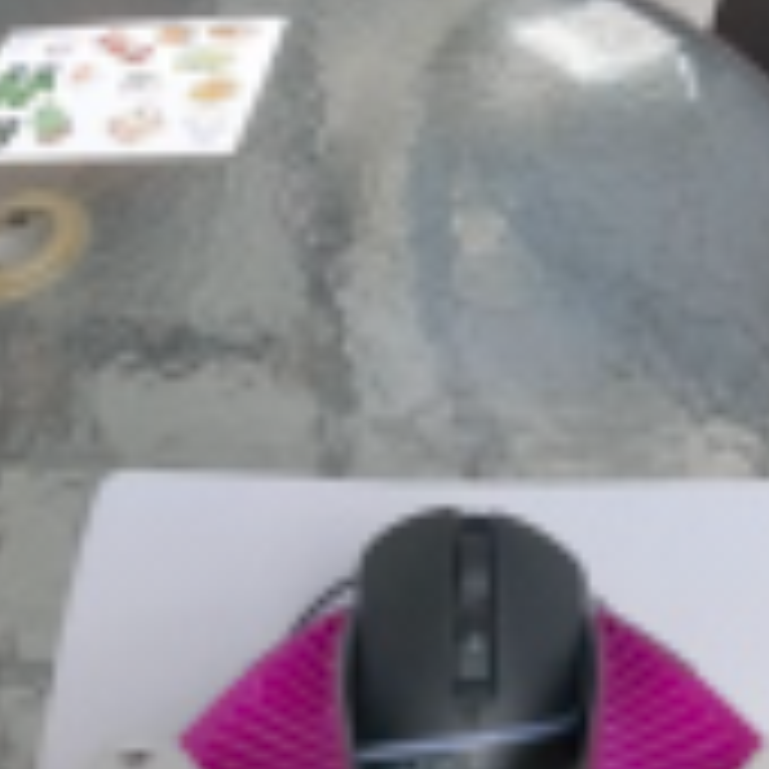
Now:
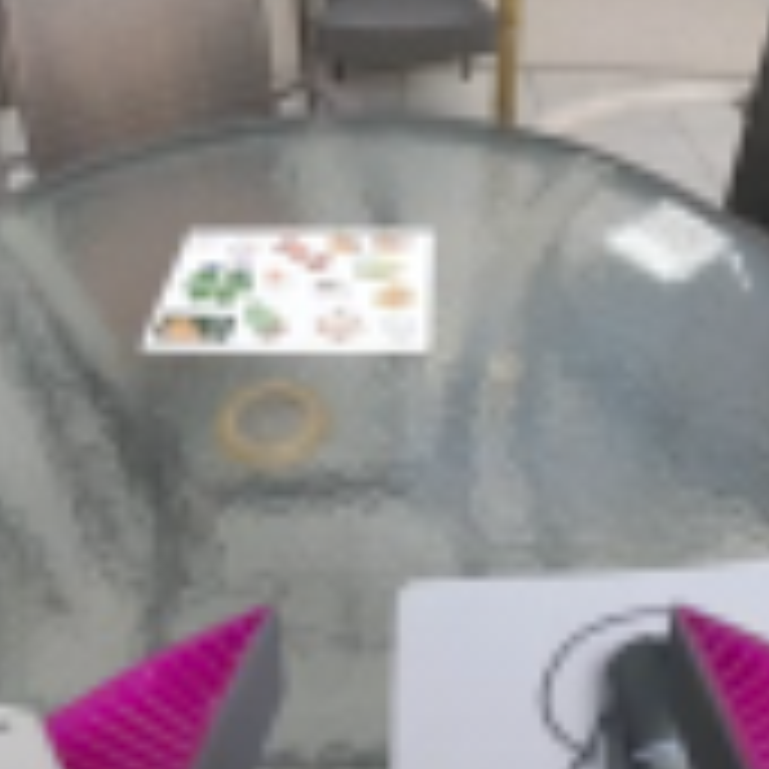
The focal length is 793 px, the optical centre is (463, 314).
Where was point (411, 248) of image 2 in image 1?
[253, 38]
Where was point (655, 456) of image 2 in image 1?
[527, 305]
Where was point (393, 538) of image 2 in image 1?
[119, 401]
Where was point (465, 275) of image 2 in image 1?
[315, 66]
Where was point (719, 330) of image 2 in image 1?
[650, 145]
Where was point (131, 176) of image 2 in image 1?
out of view
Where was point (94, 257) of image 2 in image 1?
out of view
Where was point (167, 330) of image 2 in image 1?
out of view
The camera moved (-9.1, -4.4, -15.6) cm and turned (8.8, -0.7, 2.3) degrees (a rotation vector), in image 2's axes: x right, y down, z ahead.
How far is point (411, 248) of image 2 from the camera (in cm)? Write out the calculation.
In image 1: (253, 38)
Lens distortion: too large to triangulate
Depth ≈ 66.2 cm
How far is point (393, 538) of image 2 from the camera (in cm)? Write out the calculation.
In image 1: (119, 401)
Lens distortion: too large to triangulate
Depth ≈ 44.2 cm
